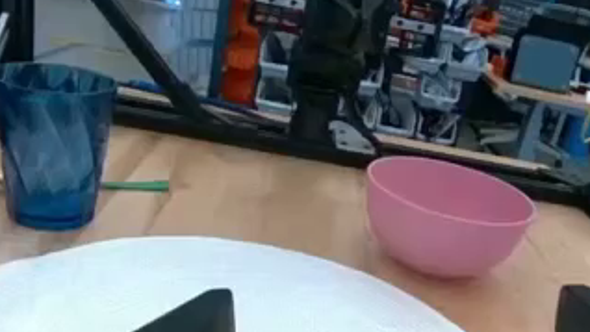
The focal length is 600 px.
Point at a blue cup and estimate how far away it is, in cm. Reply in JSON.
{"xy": [54, 99], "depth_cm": 42.5}
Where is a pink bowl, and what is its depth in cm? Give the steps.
Location: (436, 216)
Edge pixels: (367, 194), (517, 244)
Span in the image = √((517 − 367)² + (244 − 194)²) = 158 px
Real span ≈ 12.6 cm
Distance = focal length × real span ÷ span in the image = 600 × 12.6 ÷ 158 = 47.8 cm
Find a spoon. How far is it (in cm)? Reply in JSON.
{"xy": [149, 186], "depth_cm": 57.7}
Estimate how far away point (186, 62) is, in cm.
279.9
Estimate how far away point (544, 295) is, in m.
0.53
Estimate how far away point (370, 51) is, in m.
0.56
